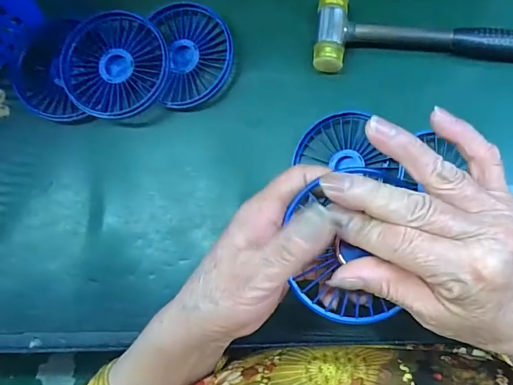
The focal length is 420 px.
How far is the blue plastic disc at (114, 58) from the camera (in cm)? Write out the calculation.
Endpoints: (59, 64), (168, 64)
Physical size ≈ 9.3 cm
Size in pixels = 168 - 59 = 109 px
Depth = focal length · physical size / size in pixels = 420 · 9.3 / 109 = 35.8 cm
